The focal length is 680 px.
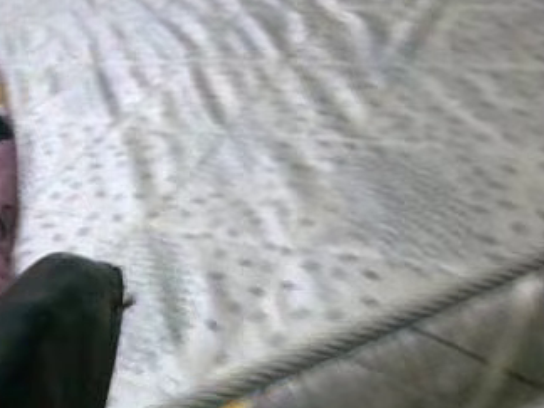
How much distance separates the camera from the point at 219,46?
0.57m

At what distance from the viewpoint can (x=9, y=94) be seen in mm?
577

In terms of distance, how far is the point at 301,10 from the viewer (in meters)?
0.60

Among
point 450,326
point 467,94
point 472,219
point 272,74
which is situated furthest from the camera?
point 272,74

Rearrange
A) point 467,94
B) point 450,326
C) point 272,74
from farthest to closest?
1. point 272,74
2. point 467,94
3. point 450,326

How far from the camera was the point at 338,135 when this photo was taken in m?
0.42

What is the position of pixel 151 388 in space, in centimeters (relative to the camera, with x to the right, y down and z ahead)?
(-5.1, 8.0, 29.4)

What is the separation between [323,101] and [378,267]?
171 millimetres

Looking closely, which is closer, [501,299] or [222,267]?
[501,299]

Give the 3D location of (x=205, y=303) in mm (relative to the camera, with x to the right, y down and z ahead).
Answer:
(-31, 48, 330)

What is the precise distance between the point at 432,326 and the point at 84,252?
0.19m

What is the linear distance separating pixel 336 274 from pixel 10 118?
0.32m

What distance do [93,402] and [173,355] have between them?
8.72 inches

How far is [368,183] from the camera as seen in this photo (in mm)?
379

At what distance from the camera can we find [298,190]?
0.39 m

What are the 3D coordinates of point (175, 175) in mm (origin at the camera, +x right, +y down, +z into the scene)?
(-59, -17, 428)

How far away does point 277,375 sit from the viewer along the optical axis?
287mm

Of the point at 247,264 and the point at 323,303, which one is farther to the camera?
the point at 247,264

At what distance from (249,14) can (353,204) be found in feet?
1.00

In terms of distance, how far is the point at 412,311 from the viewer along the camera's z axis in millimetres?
299

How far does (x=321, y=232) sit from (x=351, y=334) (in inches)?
2.86

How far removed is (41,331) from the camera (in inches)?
2.91
